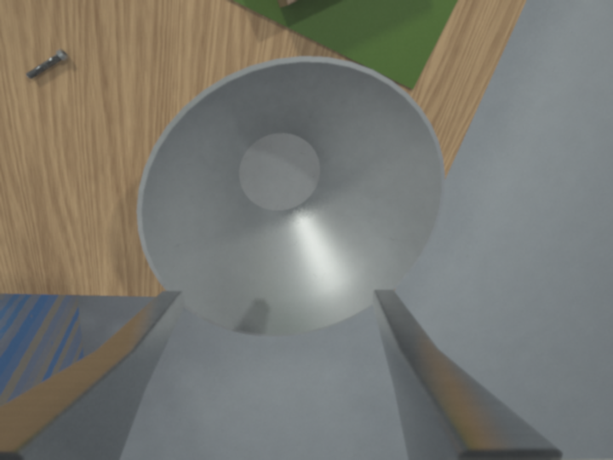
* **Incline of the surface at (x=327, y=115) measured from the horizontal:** 54 deg
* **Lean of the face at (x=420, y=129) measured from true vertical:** 19 deg
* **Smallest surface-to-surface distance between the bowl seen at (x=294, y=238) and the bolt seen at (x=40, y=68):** 7.3 cm
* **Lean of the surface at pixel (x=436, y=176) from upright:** 19 deg
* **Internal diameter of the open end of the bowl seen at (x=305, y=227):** 13.7 cm
